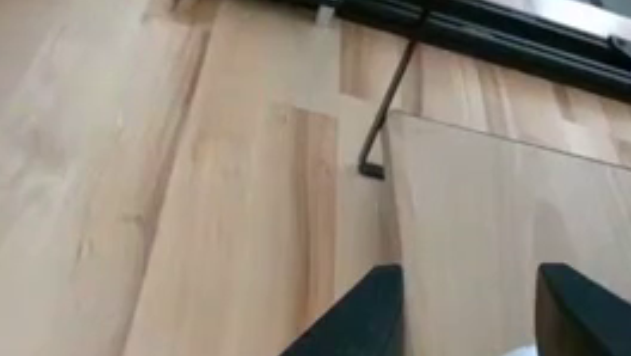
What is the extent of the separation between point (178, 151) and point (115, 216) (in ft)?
0.20

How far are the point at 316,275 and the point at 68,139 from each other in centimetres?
15.4

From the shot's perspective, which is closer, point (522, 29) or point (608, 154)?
point (608, 154)

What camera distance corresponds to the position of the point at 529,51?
0.63 metres

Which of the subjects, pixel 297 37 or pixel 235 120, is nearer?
pixel 235 120

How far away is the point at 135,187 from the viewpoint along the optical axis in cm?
42.1

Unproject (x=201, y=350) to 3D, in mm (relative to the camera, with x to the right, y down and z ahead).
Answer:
(-50, 77, 358)

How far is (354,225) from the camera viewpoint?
0.44 meters

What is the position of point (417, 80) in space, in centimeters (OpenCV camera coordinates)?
(7.8, -7.4, 57.7)

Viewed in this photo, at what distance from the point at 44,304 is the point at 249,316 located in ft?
0.30

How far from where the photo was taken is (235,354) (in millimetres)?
361

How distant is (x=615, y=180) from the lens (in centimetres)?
47.6

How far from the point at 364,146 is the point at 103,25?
18.7 cm

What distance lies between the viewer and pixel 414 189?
41.0 cm

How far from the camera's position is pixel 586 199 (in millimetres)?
449

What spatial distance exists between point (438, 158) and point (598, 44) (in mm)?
323

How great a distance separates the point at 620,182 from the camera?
0.48m

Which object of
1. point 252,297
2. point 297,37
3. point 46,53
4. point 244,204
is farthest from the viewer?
point 297,37

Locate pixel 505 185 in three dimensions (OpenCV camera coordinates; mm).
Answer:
(110, 4, 436)

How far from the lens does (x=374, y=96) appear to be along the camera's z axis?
545 millimetres

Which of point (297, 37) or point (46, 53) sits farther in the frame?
point (297, 37)

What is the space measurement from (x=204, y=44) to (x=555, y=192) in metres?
0.25

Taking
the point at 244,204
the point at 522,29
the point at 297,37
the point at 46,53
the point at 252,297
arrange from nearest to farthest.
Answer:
1. the point at 252,297
2. the point at 244,204
3. the point at 46,53
4. the point at 297,37
5. the point at 522,29
